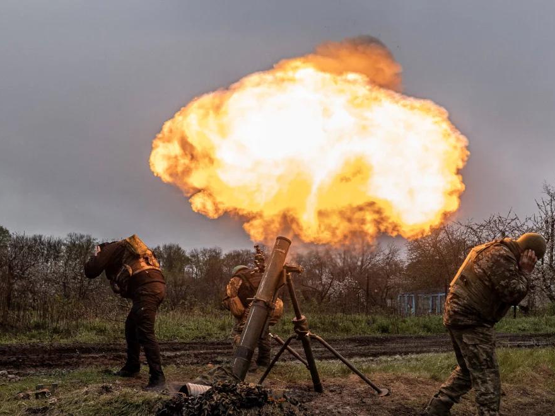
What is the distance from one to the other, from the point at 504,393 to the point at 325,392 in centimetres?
278

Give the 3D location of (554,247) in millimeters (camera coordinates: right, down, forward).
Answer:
(16697, 2369, 30879)

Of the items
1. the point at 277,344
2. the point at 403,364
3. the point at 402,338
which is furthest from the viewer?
the point at 402,338

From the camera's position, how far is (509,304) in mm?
5884

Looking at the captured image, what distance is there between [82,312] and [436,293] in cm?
2421

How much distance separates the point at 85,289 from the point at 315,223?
18483 millimetres

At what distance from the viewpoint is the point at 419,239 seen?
25438 mm

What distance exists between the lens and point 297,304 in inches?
266

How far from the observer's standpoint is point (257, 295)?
19.7 ft

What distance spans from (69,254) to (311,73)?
79.0 ft

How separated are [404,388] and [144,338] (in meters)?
3.96

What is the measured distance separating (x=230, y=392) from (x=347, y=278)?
21691mm

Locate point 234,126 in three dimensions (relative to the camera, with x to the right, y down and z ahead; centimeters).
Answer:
(-75, -145, 919)

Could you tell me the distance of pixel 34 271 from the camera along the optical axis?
24.2 metres

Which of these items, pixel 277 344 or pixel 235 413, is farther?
pixel 277 344

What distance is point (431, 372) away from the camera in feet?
29.8

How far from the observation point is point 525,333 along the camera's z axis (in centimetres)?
1956

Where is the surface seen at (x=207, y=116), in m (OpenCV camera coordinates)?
(-1.26, -1.66, 9.35)

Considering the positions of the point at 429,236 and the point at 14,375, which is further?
the point at 429,236

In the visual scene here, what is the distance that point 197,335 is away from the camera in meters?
15.0

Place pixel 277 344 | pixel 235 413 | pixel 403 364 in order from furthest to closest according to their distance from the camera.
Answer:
1. pixel 277 344
2. pixel 403 364
3. pixel 235 413

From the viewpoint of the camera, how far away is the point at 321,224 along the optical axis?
952 centimetres
